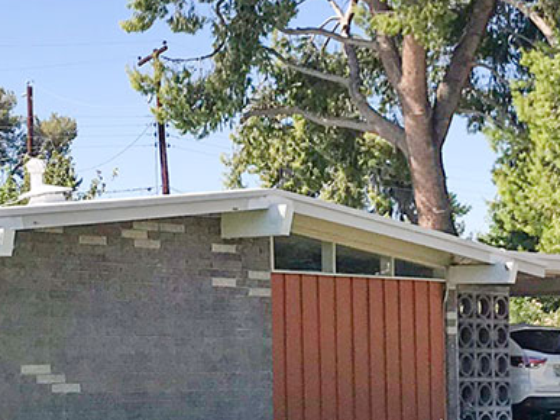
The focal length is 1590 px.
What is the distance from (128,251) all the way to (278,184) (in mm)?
24425

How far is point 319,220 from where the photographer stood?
65.7 feet

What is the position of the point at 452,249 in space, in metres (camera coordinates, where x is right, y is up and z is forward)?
(2.27, -0.53, 21.38)

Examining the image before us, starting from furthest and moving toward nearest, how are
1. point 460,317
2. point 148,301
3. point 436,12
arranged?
point 436,12, point 460,317, point 148,301

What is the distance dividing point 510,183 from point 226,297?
17.9 m

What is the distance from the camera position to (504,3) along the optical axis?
122ft

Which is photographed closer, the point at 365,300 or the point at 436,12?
the point at 365,300

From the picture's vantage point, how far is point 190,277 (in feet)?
61.5

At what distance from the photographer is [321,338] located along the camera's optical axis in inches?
808

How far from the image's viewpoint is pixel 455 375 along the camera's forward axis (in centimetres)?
2245

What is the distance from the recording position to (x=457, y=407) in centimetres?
2245

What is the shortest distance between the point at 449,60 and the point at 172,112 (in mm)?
6795

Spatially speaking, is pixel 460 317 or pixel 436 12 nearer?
pixel 460 317

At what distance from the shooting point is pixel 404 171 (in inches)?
1690

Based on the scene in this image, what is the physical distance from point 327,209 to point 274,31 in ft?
61.7

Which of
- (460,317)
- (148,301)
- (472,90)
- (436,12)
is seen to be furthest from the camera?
(472,90)

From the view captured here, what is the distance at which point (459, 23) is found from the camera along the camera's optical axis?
1430 inches

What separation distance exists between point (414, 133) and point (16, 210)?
73.1 feet

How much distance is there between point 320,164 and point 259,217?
75.5ft

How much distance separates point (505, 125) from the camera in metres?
38.2

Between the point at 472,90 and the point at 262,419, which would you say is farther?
the point at 472,90

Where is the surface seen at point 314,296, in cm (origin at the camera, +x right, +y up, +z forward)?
(44, -110, 2041)

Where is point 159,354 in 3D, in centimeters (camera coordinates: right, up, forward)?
(-139, -167, 1838)
